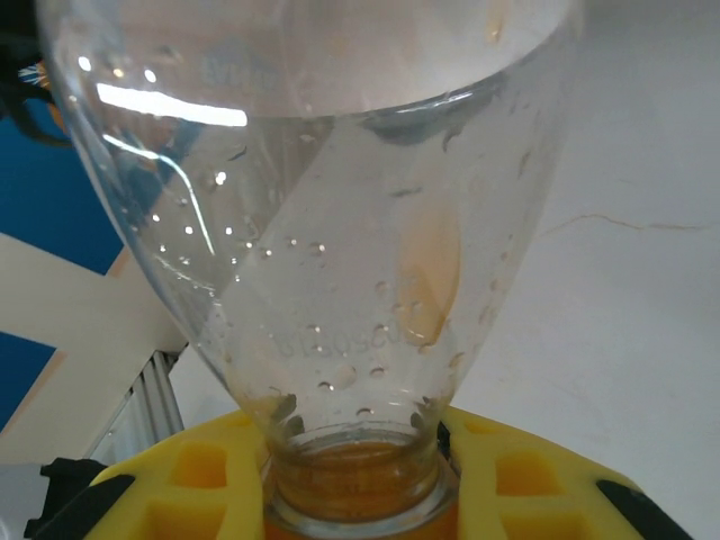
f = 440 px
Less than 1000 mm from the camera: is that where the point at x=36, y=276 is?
yes
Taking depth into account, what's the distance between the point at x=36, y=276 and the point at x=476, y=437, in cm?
approx 65.9 cm
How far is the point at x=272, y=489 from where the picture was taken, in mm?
66 mm or so.
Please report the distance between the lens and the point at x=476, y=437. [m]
Maybe 0.076 m.
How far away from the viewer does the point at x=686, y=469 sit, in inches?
Maybe 8.4 in.
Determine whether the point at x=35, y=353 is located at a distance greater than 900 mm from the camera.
no
